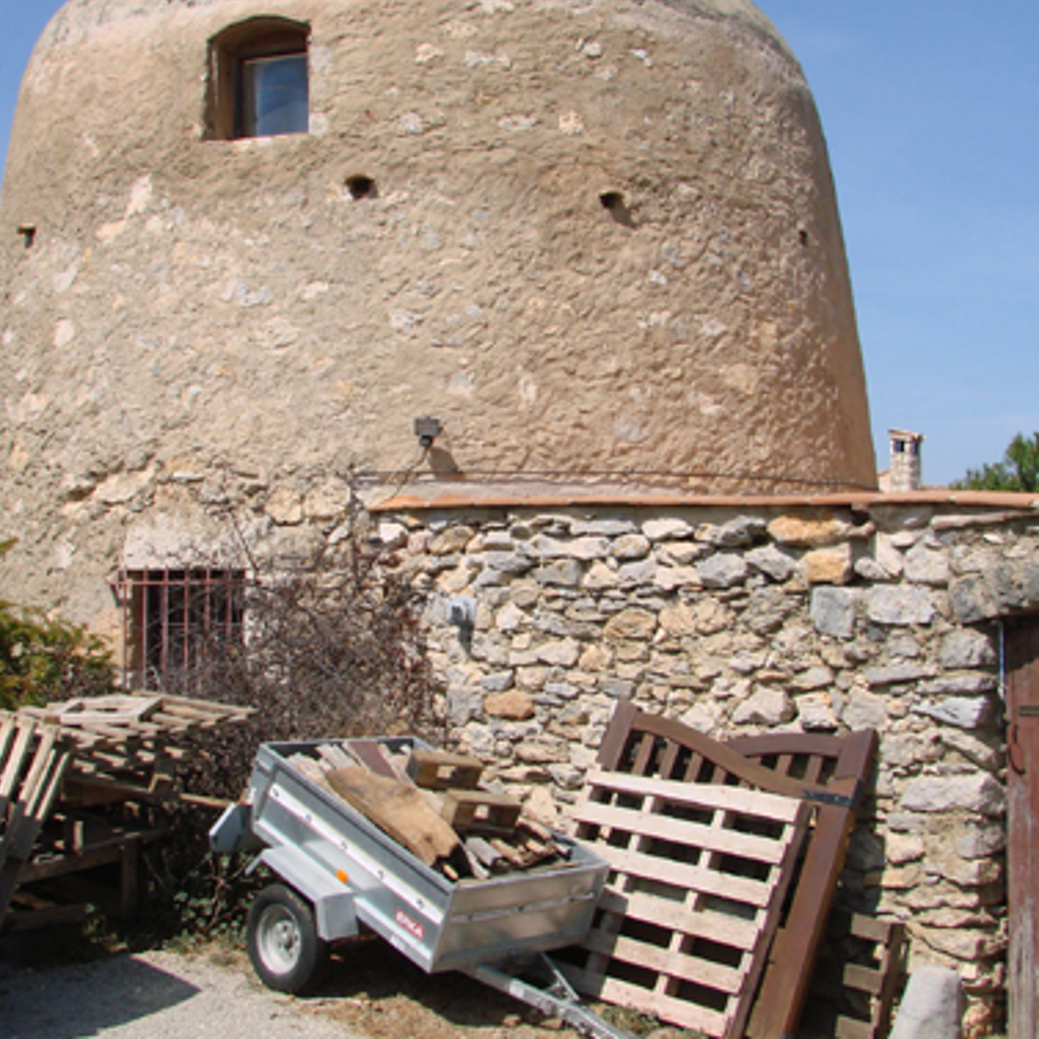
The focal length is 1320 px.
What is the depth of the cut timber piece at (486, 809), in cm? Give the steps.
Edge pixels: (440, 811), (521, 811)
Actual size ≈ 36.7 cm
Size in the image = 521 − 440 = 81 px
Distance from the camera = focal length × actual size ÷ size in the image = 1320 × 36.7 ÷ 81 = 598.1 cm
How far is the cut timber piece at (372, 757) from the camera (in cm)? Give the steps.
Edge pixels: (350, 739), (399, 781)
Actual size ≈ 32.3 cm
Size in the image = √((399 − 350)² + (781 − 739)²) = 65 px
Distance from the camera = focal length × actual size ÷ size in the image = 1320 × 32.3 ÷ 65 = 655.9 cm
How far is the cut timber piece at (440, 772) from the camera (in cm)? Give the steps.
Edge pixels: (406, 766), (481, 777)
Actual size ≈ 36.6 cm
Size in the image = √((481 − 406)² + (777 − 766)²) = 76 px
Distance from the camera = focal length × actual size ÷ size in the image = 1320 × 36.6 ÷ 76 = 635.7 cm
